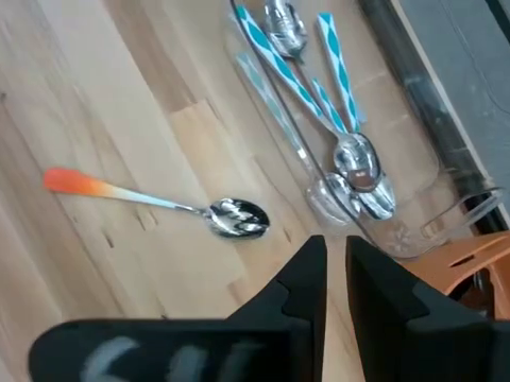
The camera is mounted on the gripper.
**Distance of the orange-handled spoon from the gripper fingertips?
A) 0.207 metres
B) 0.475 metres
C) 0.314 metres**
A

